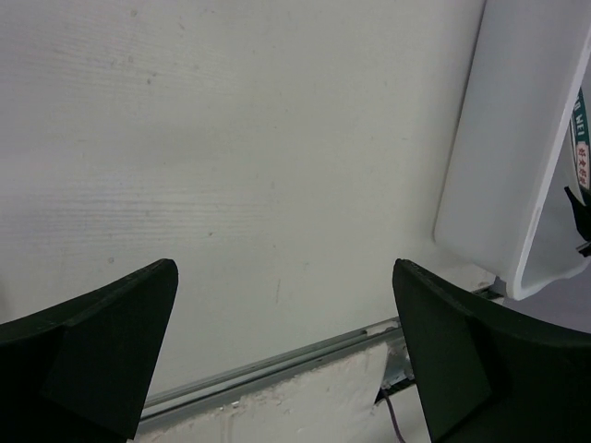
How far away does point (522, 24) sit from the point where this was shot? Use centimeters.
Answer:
Around 42.7 cm.
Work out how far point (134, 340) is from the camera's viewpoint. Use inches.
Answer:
Around 4.4 in.
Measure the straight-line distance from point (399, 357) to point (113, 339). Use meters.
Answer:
Around 0.579 m.
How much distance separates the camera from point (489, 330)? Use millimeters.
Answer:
Around 76 mm.
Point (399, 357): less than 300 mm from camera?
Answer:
Nope.
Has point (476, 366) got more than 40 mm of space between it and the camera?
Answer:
Yep.
